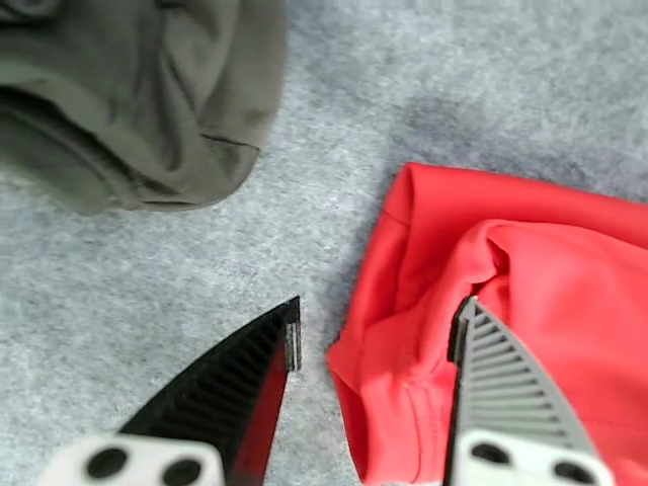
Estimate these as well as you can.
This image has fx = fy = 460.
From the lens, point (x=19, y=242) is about 17.8 centimeters away.
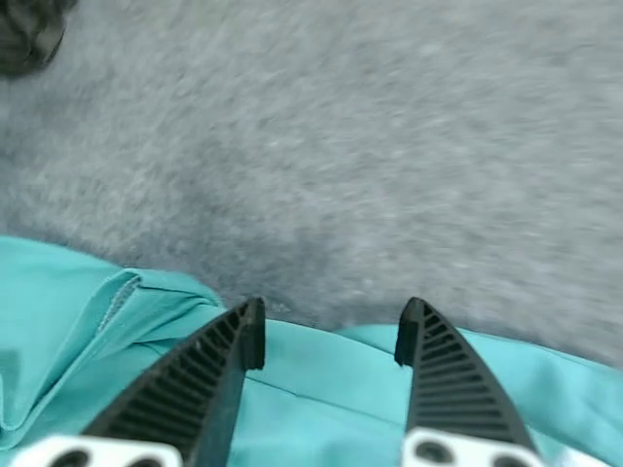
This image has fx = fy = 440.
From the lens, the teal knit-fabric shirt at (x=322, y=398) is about 18.4 centimeters away.
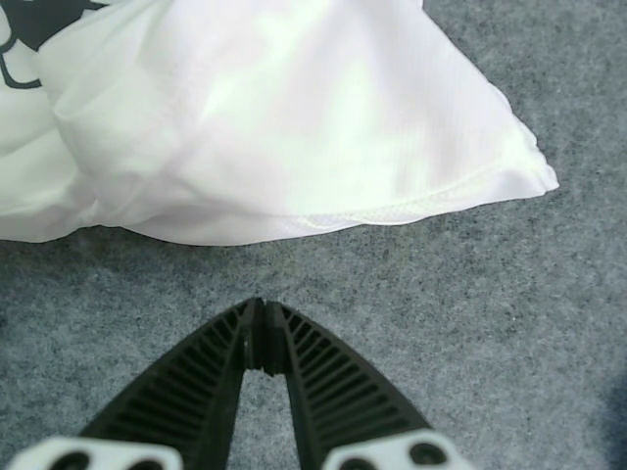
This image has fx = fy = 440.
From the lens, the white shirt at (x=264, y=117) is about 12.9 centimeters away.
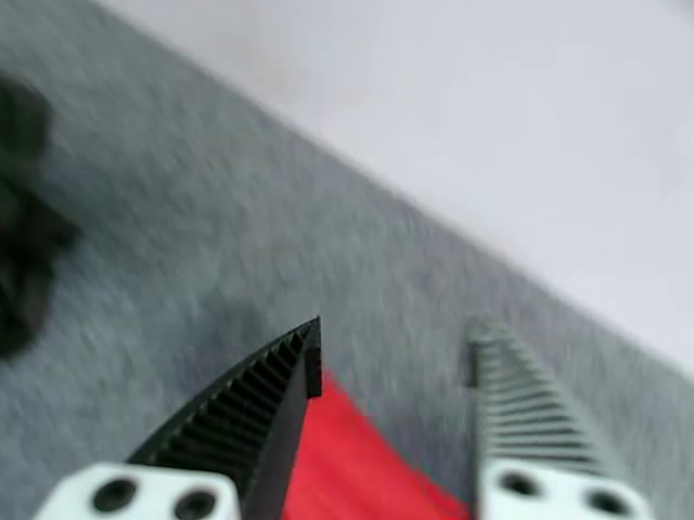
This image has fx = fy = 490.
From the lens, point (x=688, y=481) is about 35.0 centimeters away.
